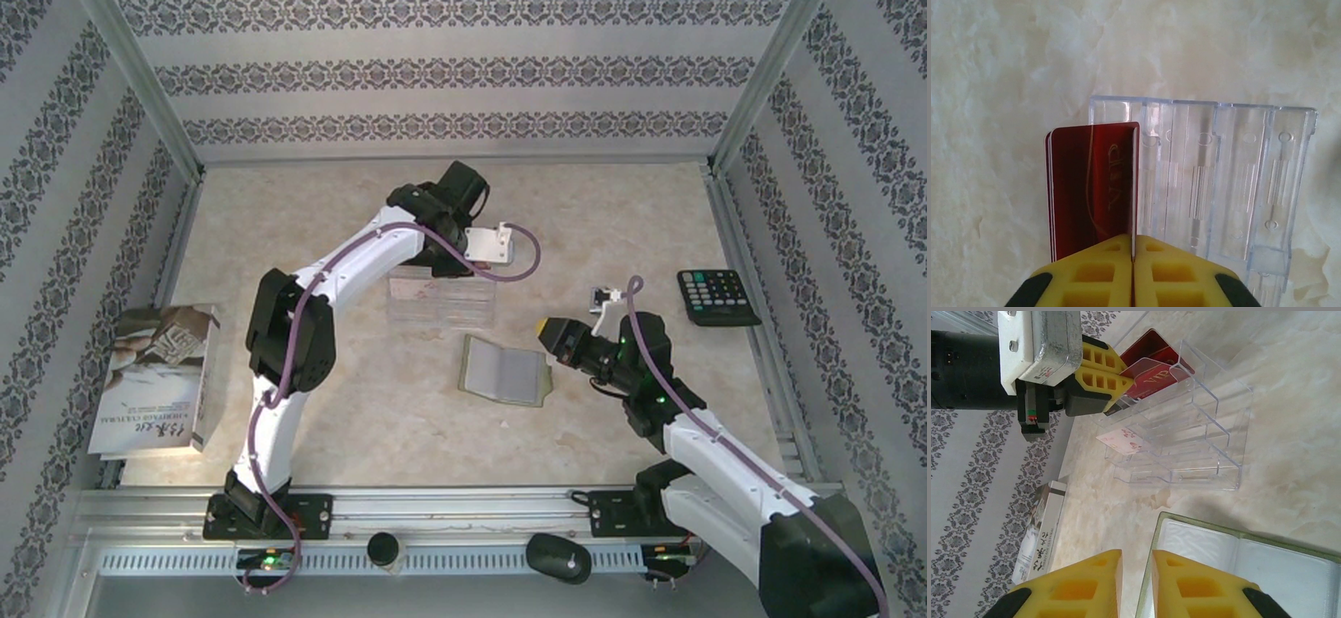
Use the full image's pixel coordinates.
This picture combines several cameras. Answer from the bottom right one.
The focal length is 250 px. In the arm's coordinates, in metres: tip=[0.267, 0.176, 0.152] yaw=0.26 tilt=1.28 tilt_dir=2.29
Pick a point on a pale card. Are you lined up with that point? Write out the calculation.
Pale card: at (1121, 441)
Where the gripper would land, going straight down: (1313, 589)
Gap right in the image ≈ -0.153 m
Gap up in the image ≈ 0.197 m
Image right, in the arm's axes = (cos(yaw), sin(yaw)) = (cos(0.26), sin(0.26)) = (0.966, 0.257)
Image up, in the arm's axes = (-sin(yaw), cos(yaw)) = (-0.257, 0.966)
Move = gap right * image right + gap up * image up = -0.153 * (0.966, 0.257) + 0.197 * (-0.257, 0.966) = (-0.198, 0.151) m
New position = tip + move = (0.267, 0.176) + (-0.198, 0.151) = (0.069, 0.327) m
Length of the move = sqrt((-0.198)^2 + 0.151^2) = 0.249 m
Lined up (within 0.02 m)? 0.249 >= 0.02, so no
